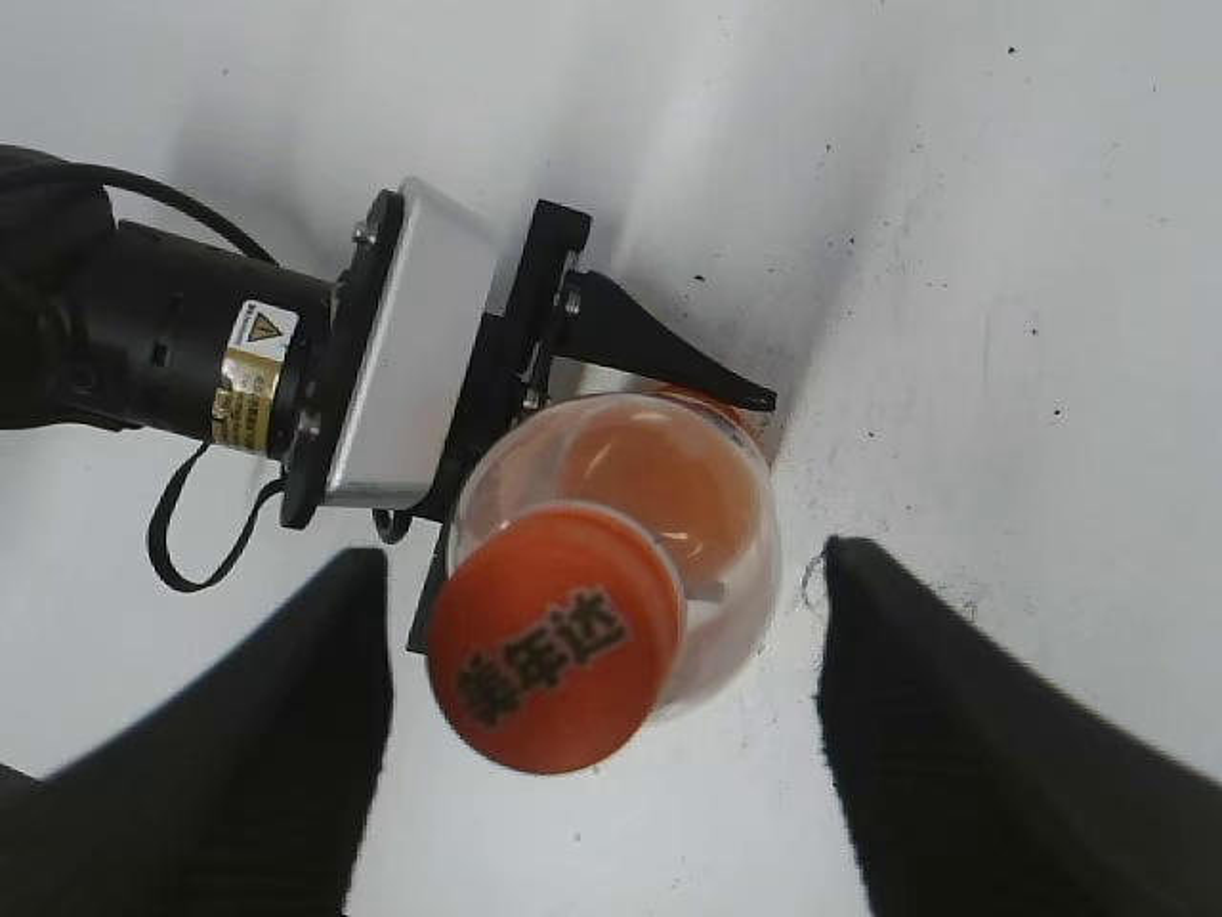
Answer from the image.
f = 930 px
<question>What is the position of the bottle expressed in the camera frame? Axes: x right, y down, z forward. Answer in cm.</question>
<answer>[-0.1, 2.1, 11.5]</answer>
